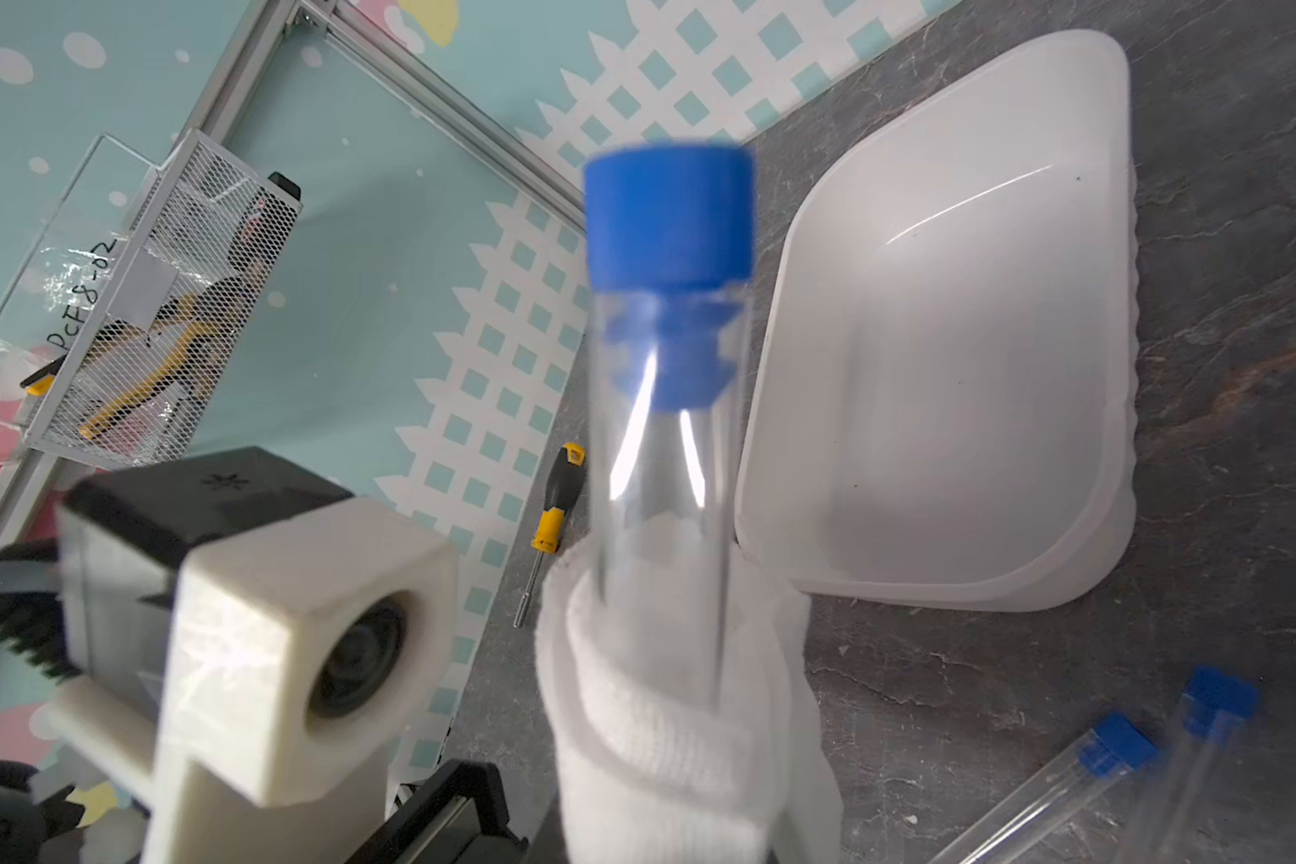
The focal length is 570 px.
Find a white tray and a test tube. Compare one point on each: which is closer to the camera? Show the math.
White tray: at (939, 459), depth ≈ 29.2 cm
Test tube: at (1114, 748), depth ≈ 19.6 cm
Depths: 19.6 < 29.2
Closer: test tube
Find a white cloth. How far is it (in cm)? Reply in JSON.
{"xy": [725, 801], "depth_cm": 6.4}
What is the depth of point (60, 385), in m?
0.392
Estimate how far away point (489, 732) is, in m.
0.563
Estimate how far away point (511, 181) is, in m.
0.756
